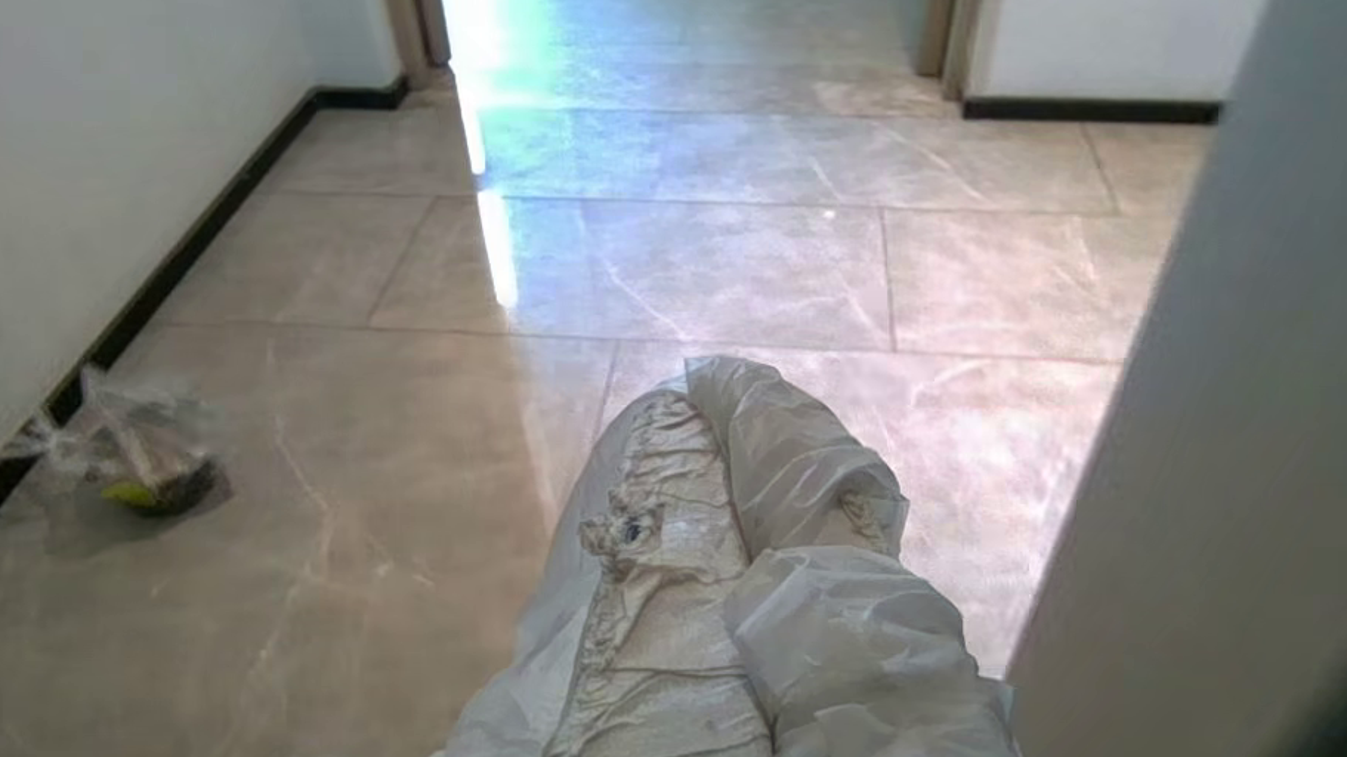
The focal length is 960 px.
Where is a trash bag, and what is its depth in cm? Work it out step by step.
Location: (127, 447)
Opposite edges: (99, 492), (143, 385)
Span in the image = sqrt((143 - 99)**2 + (492 - 385)**2) = 116 px
Physical span ~ 14.2 cm
Distance = focal length * physical span / span in the image = 960 * 14.2 / 116 = 117.5 cm
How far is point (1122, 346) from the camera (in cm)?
140.2
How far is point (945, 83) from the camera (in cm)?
201.3
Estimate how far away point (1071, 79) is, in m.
1.87
